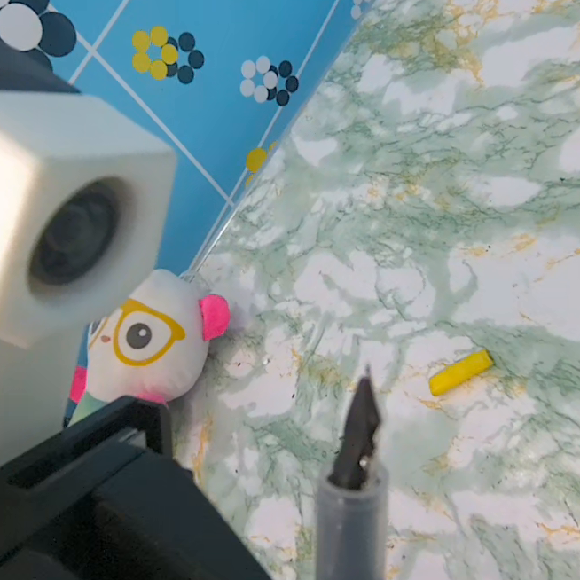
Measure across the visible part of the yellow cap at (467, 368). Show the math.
True size ≈ 4.1 cm
Edges: (430, 388), (491, 356)
Size in the image = sqrt((491 - 430)^2 + (388 - 356)^2) = 69 px
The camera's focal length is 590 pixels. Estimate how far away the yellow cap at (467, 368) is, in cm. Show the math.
Depth = focal length * true size / size in the image = 590 * 4.1 / 69 = 35.1 cm
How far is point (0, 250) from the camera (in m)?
0.079
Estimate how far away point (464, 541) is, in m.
0.326
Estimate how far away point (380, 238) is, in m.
0.460
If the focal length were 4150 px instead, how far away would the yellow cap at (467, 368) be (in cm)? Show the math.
Depth = focal length * true size / size in the image = 4150 * 4.1 / 69 = 246.6 cm
